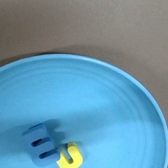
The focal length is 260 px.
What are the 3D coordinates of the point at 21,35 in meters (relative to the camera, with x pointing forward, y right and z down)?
(0.206, -0.050, -0.039)

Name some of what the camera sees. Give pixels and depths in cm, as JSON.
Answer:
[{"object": "blue letter", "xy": [40, 145], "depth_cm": 21.8}, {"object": "yellow letter", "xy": [69, 157], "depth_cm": 24.0}]

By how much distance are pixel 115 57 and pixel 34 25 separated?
7.3 cm

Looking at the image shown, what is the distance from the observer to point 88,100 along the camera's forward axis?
0.226 metres

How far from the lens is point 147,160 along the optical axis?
0.802 feet

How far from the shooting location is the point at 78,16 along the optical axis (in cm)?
20.8

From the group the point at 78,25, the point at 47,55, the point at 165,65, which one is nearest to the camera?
the point at 47,55

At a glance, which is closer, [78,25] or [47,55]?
[47,55]

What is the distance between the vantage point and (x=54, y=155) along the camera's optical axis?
0.223 meters

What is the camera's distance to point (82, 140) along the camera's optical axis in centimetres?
23.9

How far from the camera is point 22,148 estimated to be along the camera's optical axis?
0.233 m

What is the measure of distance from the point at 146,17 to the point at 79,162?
0.141 m

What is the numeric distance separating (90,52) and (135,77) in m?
0.047

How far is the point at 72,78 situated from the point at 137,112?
66mm

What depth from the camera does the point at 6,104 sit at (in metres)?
0.215

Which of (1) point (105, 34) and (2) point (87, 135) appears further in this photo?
(2) point (87, 135)

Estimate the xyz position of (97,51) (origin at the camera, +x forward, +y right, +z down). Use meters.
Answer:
(0.219, 0.011, -0.027)

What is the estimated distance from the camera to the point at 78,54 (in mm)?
218
